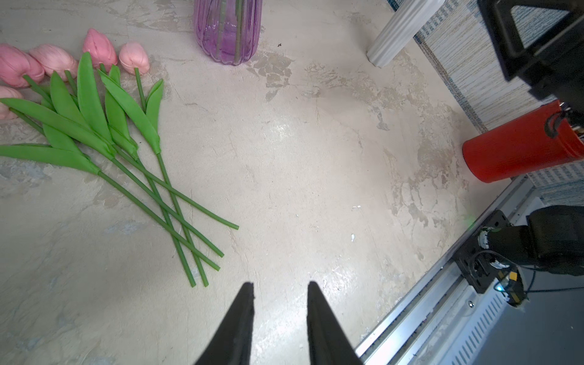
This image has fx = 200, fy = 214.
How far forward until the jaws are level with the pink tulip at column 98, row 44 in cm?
~24.0 cm.
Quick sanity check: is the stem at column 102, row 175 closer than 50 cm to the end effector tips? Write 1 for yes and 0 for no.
1
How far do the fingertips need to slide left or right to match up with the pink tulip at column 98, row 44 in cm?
Left: 23.3 cm.
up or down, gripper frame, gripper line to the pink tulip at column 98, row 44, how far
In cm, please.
Up: 11.1 cm.
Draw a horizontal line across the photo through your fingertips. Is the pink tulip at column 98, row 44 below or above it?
Above.
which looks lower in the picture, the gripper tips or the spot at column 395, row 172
The gripper tips.
